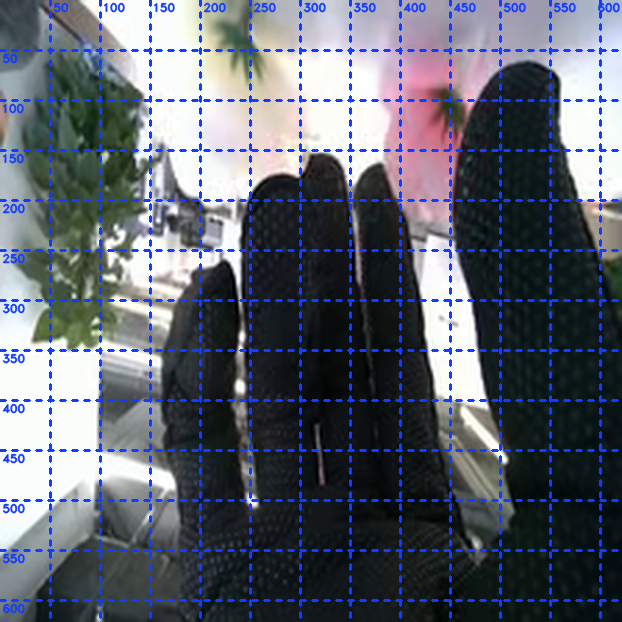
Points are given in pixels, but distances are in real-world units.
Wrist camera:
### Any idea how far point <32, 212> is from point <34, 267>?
0.8 ft

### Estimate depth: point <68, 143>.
7.4 ft

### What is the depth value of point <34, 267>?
7.6 ft

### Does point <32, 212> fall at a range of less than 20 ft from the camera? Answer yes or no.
yes

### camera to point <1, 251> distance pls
6.9 ft

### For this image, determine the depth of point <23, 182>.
7.3 ft

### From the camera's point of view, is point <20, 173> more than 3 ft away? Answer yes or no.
yes

